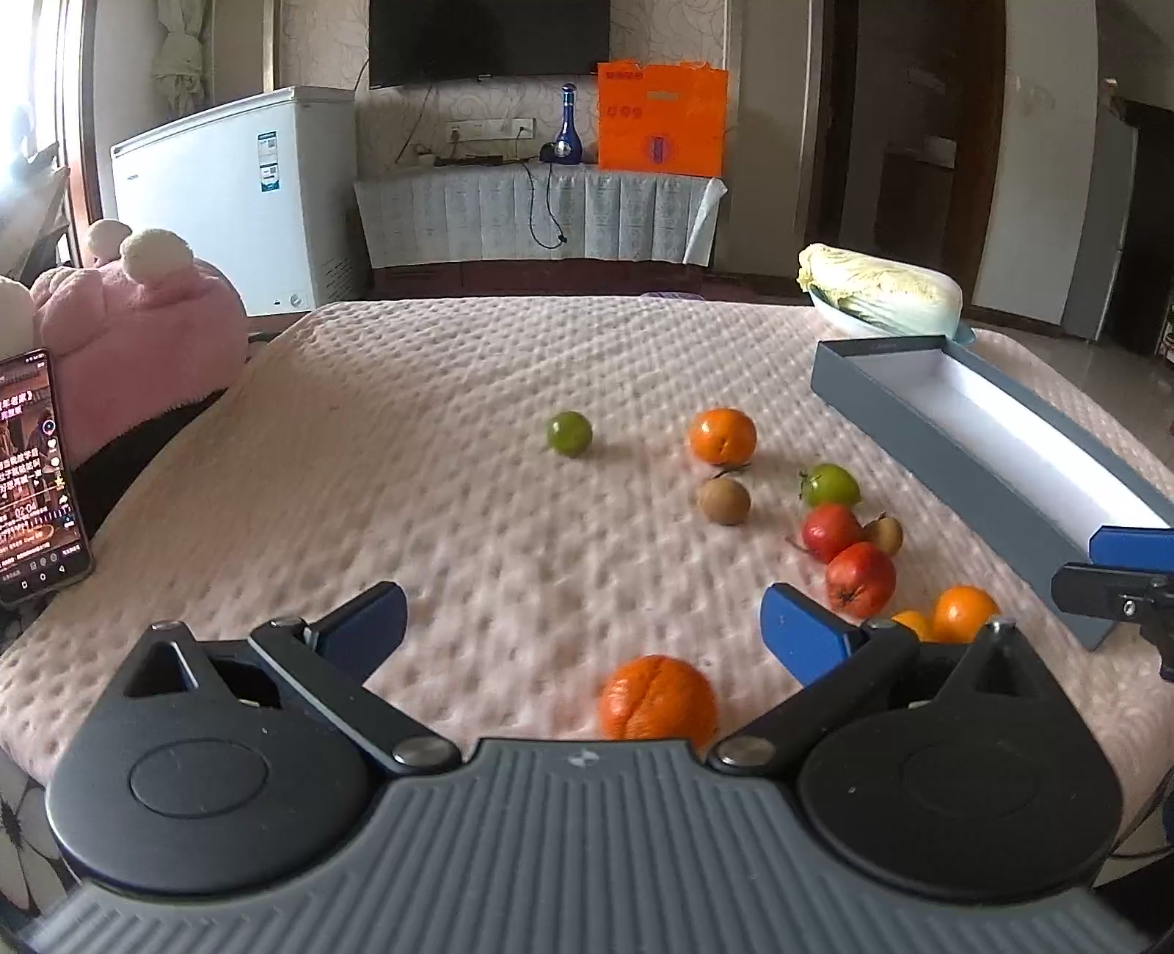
[request] Before the grasp: does the brown fruit seen at (723, 498) fit within a 0.05 m grip aperture? (yes/no)
[reply] yes
[request] How long would a straight line from the larger green fruit seen at (829, 485) to the brown fruit seen at (723, 498) be? Measure in metres. A rough figure will do.
[reply] 0.06
[request] For this photo, is the orange seen at (654, 697) or the larger green fruit seen at (829, 485) closer to the camera?
[reply] orange
